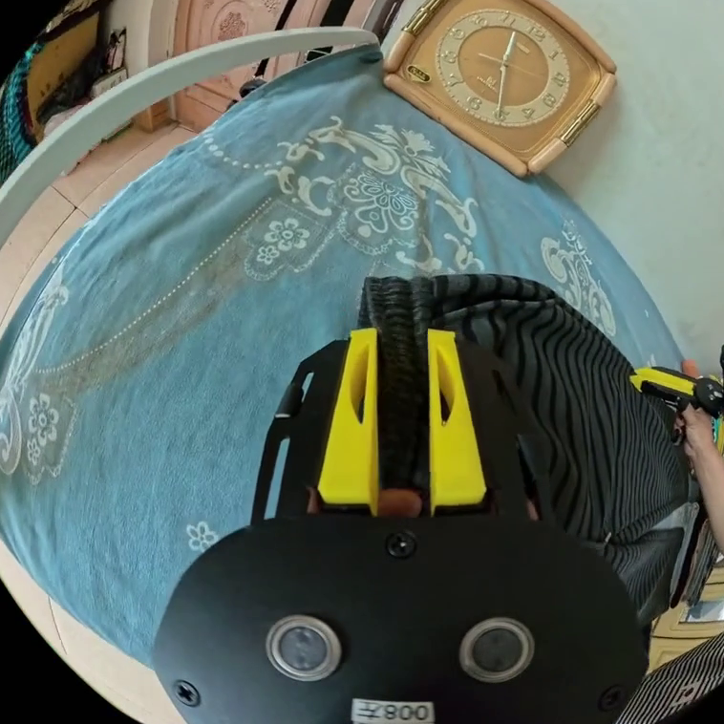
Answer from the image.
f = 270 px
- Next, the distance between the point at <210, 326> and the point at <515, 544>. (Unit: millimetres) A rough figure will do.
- Around 234 millimeters.
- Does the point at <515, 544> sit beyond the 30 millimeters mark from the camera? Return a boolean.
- True
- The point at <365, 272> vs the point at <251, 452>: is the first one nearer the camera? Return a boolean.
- False
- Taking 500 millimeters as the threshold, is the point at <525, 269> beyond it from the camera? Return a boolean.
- False
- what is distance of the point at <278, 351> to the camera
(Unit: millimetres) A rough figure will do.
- Around 217 millimeters.
